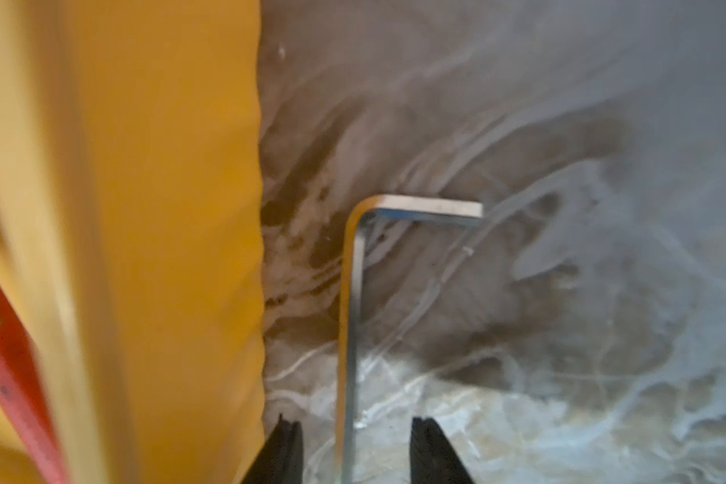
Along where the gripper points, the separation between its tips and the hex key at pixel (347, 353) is 22 mm.
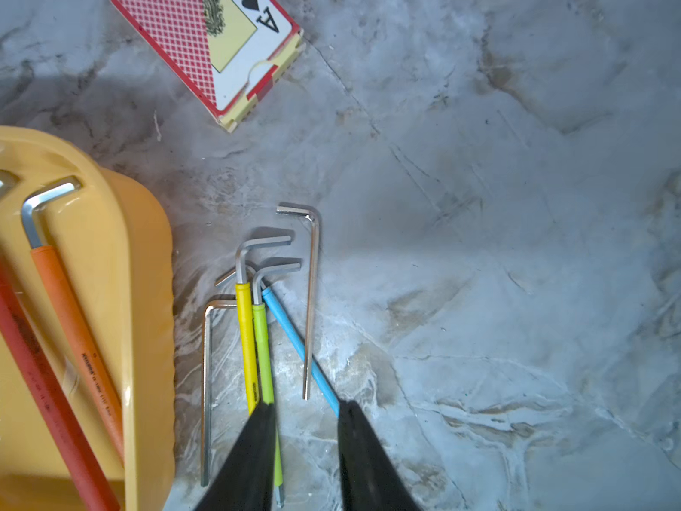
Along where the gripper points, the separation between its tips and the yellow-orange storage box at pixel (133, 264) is 54 mm.
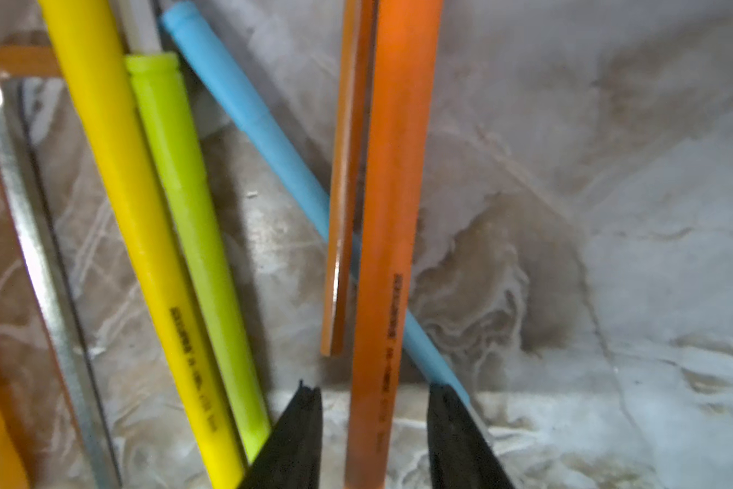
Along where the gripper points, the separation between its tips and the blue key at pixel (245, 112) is 8 mm.
